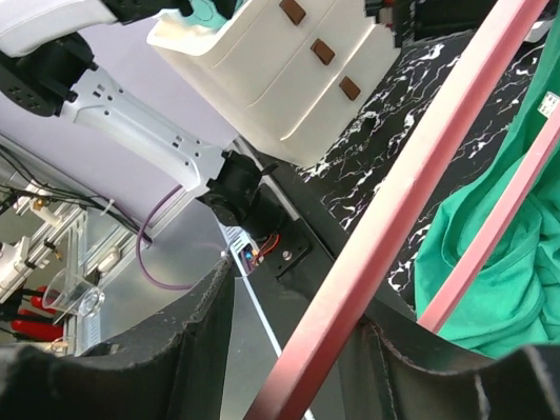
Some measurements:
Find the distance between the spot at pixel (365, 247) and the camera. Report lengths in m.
0.09 m
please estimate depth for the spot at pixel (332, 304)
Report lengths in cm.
8 cm
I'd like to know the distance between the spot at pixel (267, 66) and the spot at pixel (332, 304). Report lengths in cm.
55 cm
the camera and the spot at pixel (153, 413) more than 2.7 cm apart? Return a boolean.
True
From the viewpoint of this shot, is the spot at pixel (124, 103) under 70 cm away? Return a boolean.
True
